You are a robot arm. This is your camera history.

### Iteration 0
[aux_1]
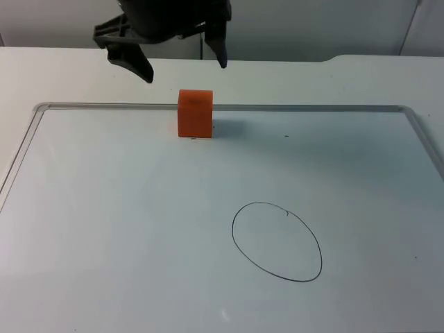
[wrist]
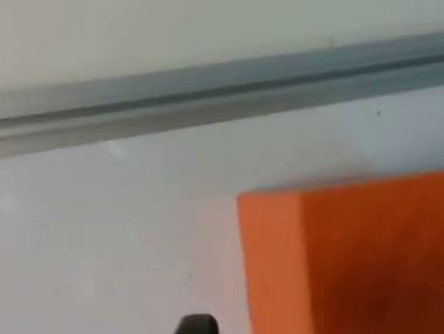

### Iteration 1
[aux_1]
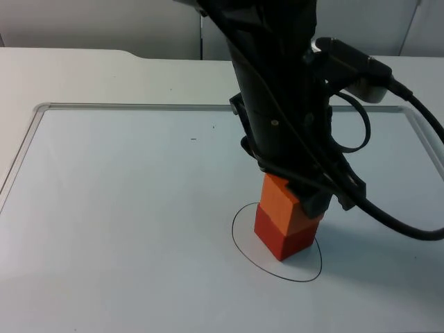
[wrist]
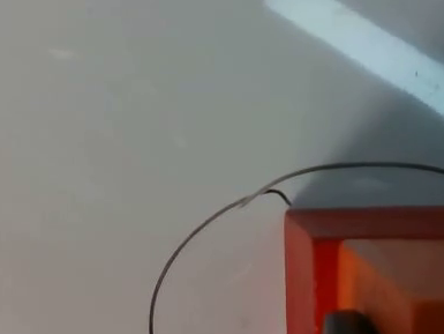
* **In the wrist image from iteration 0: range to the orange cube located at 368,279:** 7 in.
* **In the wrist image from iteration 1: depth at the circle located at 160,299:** 7 in.
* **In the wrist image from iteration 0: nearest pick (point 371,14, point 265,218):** Point 265,218.
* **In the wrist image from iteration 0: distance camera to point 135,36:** 8 in.
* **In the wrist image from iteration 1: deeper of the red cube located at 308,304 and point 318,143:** Point 318,143.
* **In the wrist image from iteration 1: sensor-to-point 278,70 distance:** 7 in.
